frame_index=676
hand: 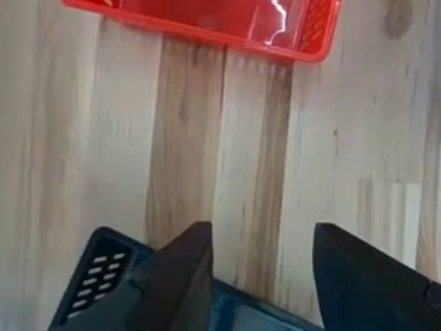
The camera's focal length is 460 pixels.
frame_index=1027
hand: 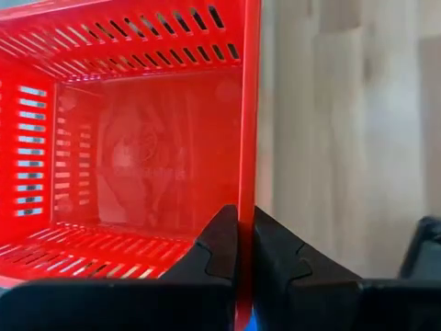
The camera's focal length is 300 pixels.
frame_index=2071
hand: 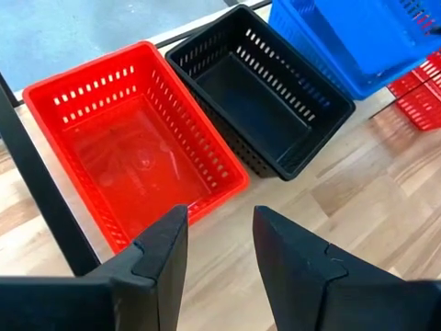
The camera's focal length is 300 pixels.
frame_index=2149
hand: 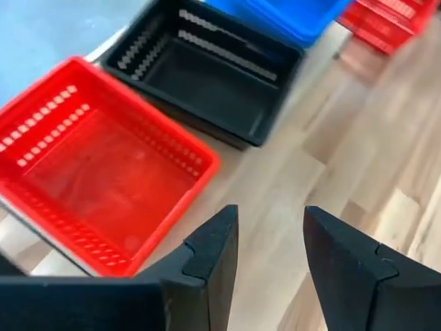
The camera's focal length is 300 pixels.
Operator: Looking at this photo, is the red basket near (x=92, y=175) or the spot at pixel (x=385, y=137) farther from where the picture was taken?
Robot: spot at pixel (x=385, y=137)
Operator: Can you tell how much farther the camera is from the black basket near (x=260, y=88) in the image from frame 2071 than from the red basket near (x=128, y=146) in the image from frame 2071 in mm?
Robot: 67
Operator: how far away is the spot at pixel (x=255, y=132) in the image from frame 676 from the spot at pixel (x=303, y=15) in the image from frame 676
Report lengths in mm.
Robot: 85
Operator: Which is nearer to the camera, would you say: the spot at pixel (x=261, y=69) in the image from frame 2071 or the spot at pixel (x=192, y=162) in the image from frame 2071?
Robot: spot at pixel (x=192, y=162) in the image from frame 2071
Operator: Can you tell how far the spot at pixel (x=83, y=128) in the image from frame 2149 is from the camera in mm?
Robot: 298
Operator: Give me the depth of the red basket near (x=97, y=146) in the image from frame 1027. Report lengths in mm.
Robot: 202
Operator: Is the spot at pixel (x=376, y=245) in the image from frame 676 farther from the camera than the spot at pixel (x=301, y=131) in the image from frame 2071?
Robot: no
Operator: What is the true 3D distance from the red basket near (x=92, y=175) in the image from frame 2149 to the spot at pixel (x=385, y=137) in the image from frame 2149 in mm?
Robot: 356
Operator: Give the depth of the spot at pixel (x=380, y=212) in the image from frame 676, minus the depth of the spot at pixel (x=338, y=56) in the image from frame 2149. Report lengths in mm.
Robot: -131
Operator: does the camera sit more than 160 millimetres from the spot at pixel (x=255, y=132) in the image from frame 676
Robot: yes
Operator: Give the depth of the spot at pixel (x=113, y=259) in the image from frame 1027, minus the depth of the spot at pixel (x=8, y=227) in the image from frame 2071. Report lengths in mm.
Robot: -122
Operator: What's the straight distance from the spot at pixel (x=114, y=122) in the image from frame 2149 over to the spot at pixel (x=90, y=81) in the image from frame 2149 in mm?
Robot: 47
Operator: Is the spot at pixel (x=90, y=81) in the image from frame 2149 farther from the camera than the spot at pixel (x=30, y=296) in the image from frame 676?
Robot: no
